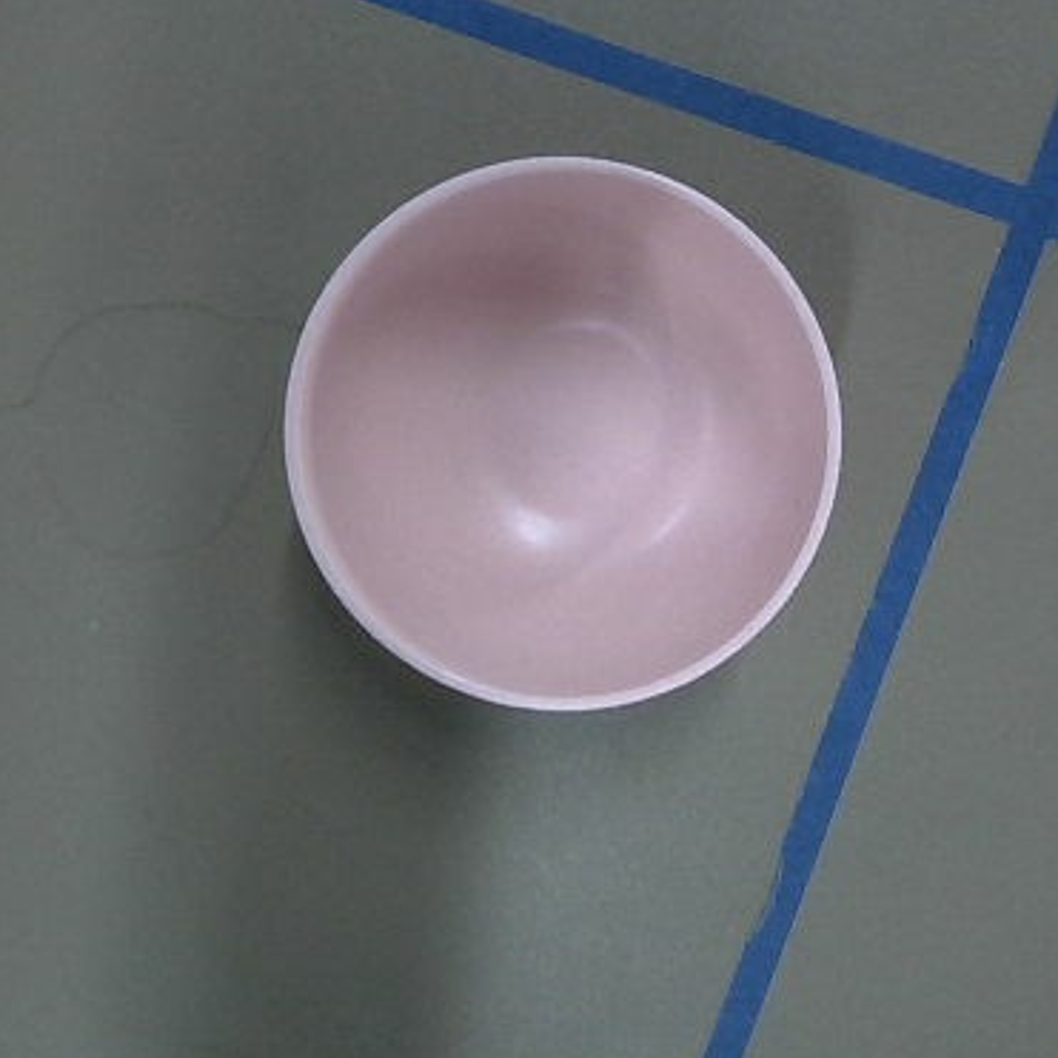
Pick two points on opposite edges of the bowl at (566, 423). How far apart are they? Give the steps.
Actual size ≈ 12.4 cm
Edge pixels: (563, 158), (563, 708)
Size in the image = 708 - 158 = 550 px
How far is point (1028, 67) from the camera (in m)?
0.336
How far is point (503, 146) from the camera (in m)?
0.338
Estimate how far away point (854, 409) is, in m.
0.345
